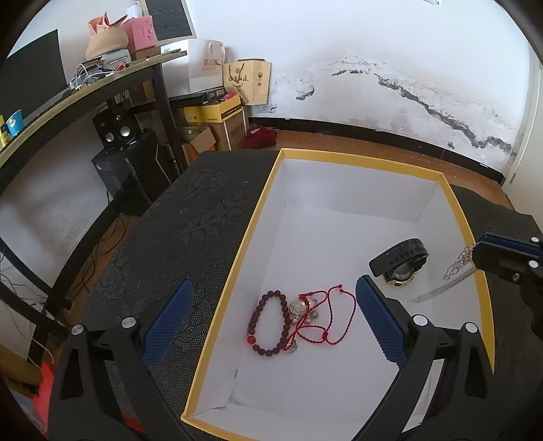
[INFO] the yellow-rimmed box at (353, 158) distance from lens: 0.247 metres.
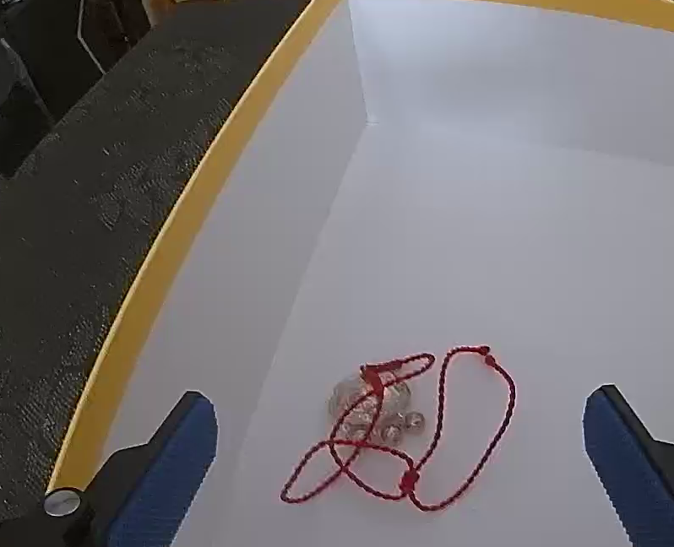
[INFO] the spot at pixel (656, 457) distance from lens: 0.075 metres.
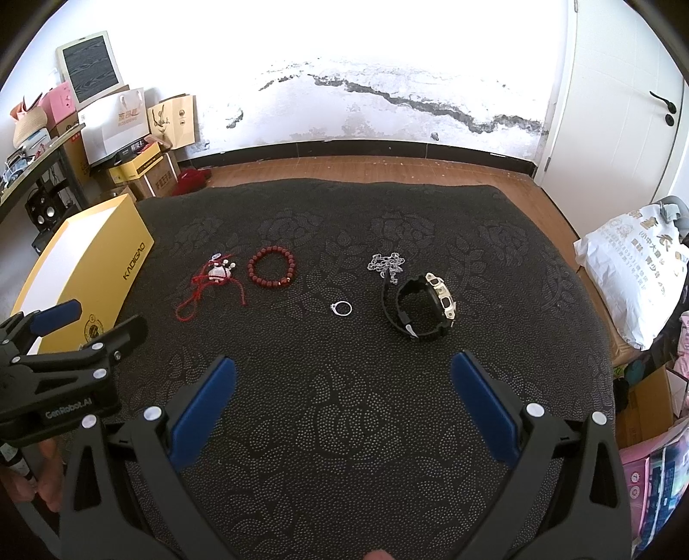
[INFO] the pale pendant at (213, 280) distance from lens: 0.306 metres.
